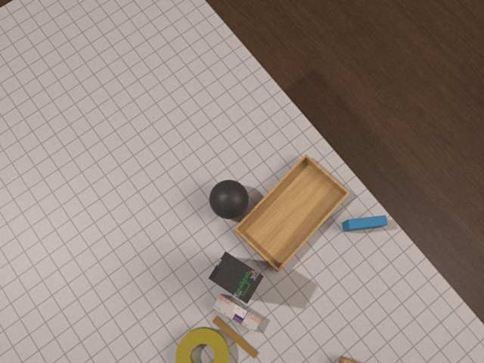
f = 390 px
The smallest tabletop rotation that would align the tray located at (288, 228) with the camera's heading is 42°.
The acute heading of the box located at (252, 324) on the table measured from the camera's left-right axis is 31°.
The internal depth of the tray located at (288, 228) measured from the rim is 1.8cm.
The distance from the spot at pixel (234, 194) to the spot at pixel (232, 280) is 12.8cm.
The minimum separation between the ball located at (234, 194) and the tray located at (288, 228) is 0.6cm.
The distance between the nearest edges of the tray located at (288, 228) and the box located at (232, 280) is 2.2cm.
